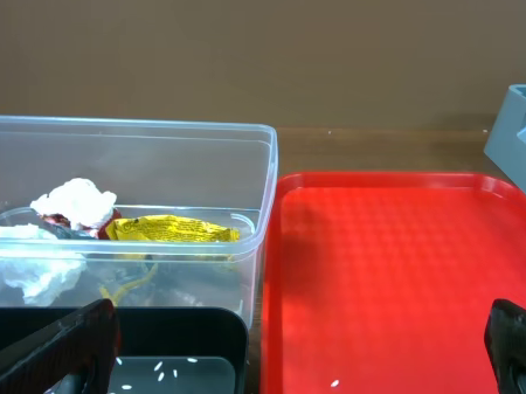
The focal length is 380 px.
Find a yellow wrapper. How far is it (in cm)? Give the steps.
Location: (150, 228)
Edges: (106, 228), (233, 228)
Apparent size = 233 − 106 = 127 px
Actual size ≈ 10.7 cm
Depth = focal length × actual size ÷ apparent size = 380 × 10.7 ÷ 127 = 32.0 cm
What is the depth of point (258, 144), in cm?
37.4
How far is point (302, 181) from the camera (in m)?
0.459
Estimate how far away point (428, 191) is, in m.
0.462
